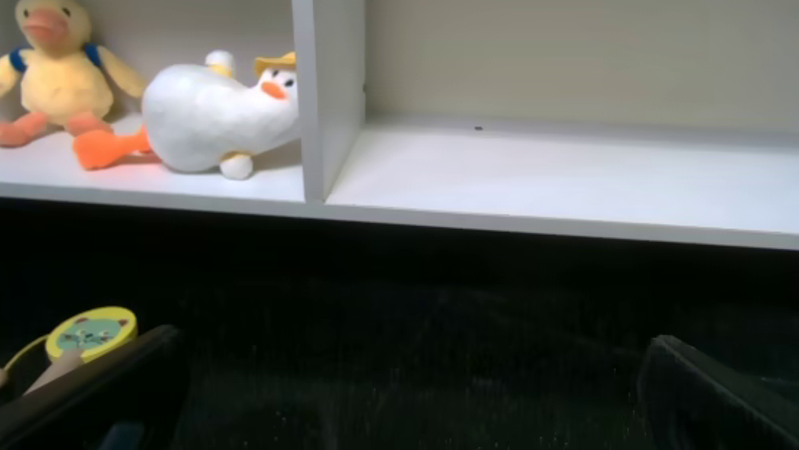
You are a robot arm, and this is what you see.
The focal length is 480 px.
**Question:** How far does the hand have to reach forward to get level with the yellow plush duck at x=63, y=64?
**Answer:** It's 30.7 centimetres.

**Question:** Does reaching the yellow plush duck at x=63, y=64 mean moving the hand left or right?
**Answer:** Left, no doubt.

